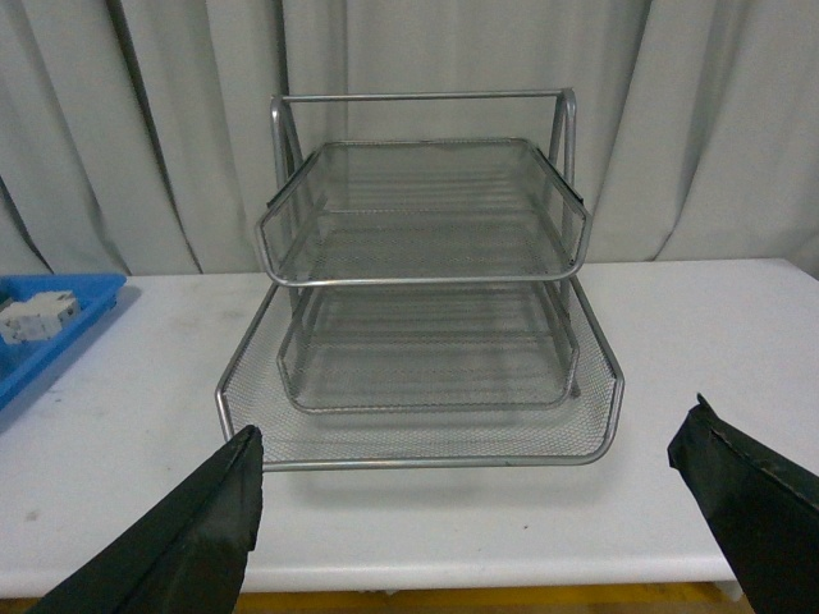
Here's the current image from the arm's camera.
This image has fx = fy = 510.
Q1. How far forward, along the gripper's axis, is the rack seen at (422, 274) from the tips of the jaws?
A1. Around 28.1 centimeters forward.

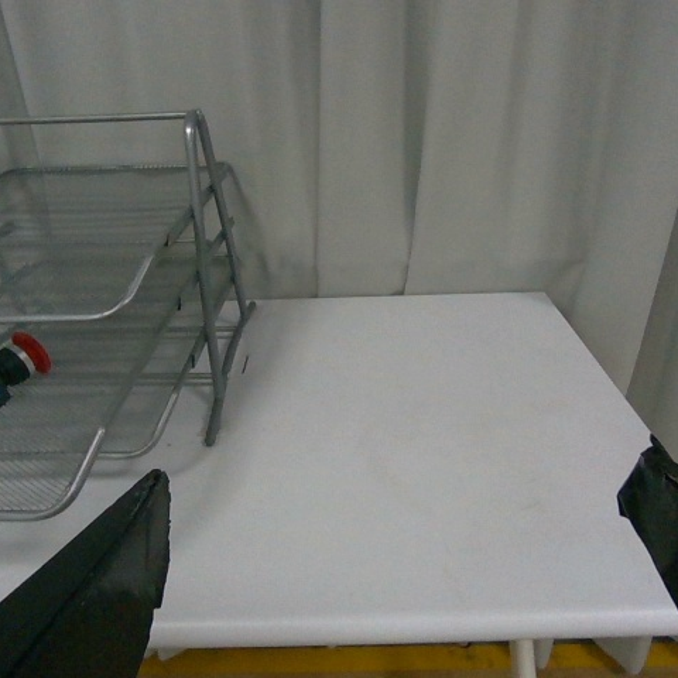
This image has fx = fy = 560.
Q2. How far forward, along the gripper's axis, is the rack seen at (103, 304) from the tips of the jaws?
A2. Around 27.8 centimeters forward.

